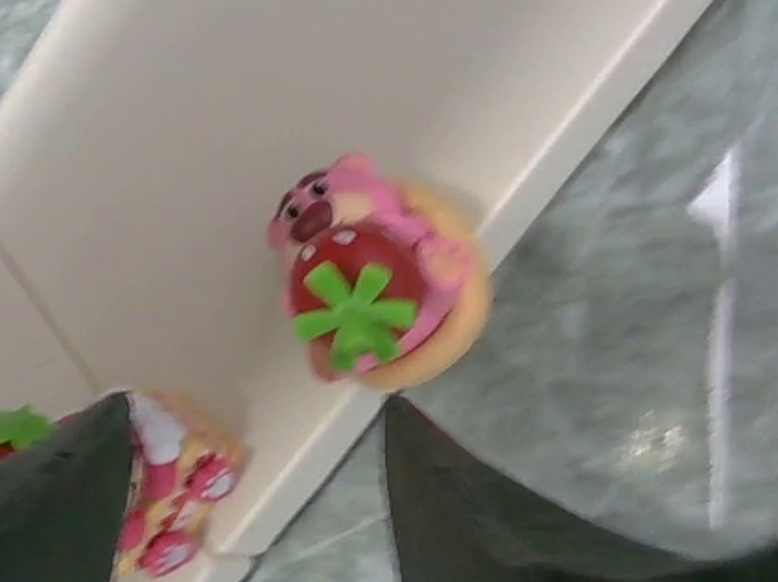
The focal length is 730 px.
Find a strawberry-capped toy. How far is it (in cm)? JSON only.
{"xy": [388, 291], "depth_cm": 16.7}
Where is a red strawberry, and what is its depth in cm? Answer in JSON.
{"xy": [11, 430], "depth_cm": 18.5}
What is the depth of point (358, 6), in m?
0.242
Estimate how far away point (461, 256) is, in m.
0.176
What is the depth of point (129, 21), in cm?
30.9
